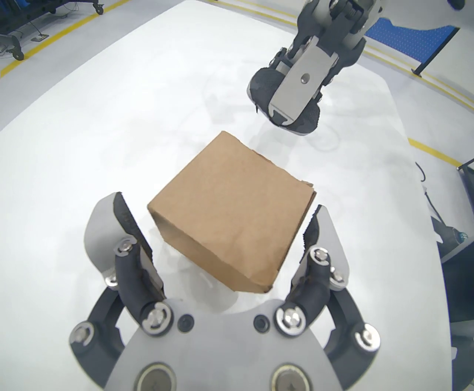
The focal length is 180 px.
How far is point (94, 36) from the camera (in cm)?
140.0
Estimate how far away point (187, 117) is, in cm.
24.5
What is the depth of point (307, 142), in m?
0.27
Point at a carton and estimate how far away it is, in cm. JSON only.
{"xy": [230, 214], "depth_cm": 10.2}
